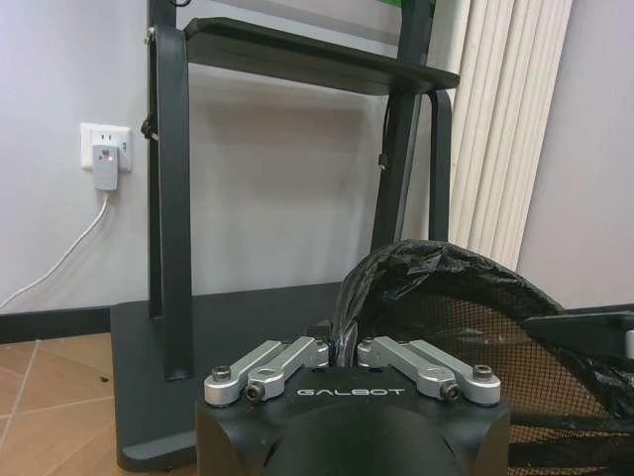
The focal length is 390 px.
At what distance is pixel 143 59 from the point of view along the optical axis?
2.415 feet

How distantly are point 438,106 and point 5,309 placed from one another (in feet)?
3.074

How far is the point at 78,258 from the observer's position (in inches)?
30.81

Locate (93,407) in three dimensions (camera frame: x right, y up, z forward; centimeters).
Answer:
(-36.1, -26.1, 62.1)

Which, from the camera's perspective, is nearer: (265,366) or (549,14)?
(265,366)

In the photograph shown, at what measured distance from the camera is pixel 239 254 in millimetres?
928

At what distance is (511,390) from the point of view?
289mm

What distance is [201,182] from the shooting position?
2.772 feet

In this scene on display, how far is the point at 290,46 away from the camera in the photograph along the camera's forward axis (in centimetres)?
55.5

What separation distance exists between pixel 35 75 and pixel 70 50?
0.248ft

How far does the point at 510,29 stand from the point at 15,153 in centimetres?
108.3

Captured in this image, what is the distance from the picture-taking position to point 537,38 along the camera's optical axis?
95.2 centimetres

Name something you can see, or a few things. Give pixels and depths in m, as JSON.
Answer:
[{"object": "wall outlet", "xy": [106, 135], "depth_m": 0.738}]

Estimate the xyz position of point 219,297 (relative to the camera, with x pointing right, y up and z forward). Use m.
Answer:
(-0.220, -0.117, 0.866)

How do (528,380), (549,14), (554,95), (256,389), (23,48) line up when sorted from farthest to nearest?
(554,95) > (549,14) > (23,48) > (528,380) > (256,389)

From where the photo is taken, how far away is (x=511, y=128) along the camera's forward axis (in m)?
0.995

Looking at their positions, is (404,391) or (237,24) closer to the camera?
(404,391)

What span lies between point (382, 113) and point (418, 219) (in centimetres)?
28.6
